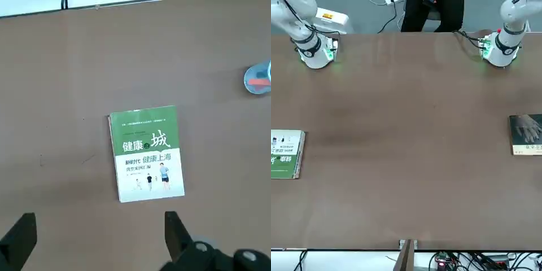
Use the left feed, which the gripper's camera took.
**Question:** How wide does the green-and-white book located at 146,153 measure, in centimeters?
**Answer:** About 17.5 centimeters.

